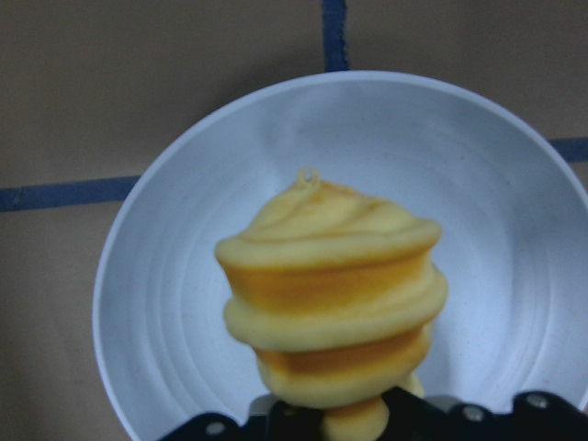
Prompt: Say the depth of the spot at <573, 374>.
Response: 174 mm.

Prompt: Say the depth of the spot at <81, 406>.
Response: 205 mm.

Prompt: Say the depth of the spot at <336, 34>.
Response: 163 mm.

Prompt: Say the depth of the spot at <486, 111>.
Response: 143 mm.

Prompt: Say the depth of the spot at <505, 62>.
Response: 165 mm.

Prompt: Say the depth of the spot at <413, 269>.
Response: 135 mm.

